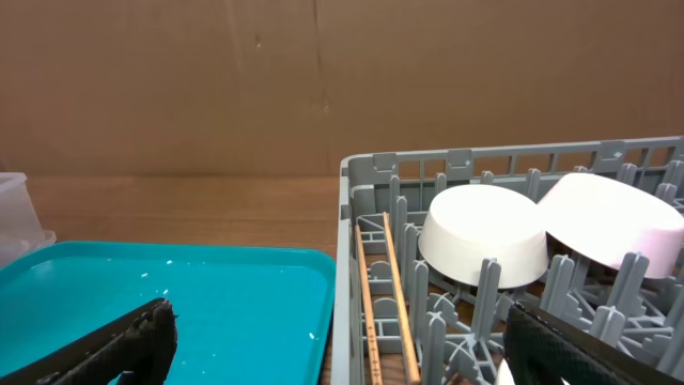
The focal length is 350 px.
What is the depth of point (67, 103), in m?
0.669
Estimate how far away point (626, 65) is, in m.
0.493
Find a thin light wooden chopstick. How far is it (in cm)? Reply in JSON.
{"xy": [407, 340], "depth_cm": 26.1}
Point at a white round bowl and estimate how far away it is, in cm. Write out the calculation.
Location: (483, 220)
Edges: (420, 236), (544, 236)
Span in pixels = 544 - 420 = 124 px
Physical span ≈ 10.3 cm
Distance = focal length * physical span / span in pixels = 350 * 10.3 / 124 = 29.1 cm
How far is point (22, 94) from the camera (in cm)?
67.8
